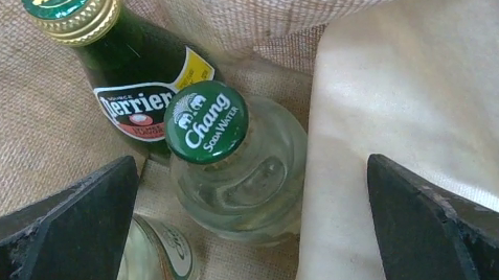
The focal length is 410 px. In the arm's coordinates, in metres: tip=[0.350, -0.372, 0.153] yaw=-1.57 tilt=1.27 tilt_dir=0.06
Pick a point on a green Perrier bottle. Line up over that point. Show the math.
Green Perrier bottle: at (125, 59)
Where the gripper would land: (249, 163)
Offset right in the image ≈ -0.046 m
Offset up in the image ≈ 0.040 m
Image right, in the arm's axes = (cos(yaw), sin(yaw)) = (cos(-1.57), sin(-1.57)) = (0.001, -1.000)
Image up, in the arm's axes = (-sin(yaw), cos(yaw)) = (1.000, 0.001)
Move = offset right × image right + offset up × image up = -0.046 × (0.001, -1.000) + 0.040 × (1.000, 0.001) = (0.040, 0.046) m
Goal = tip + move = (0.350, -0.372) + (0.040, 0.046) = (0.390, -0.326) m
Distance to move = √(0.040² + 0.046²) = 0.061 m
Lined up already (within 0.02 m)? 0.061 ≥ 0.02, so no
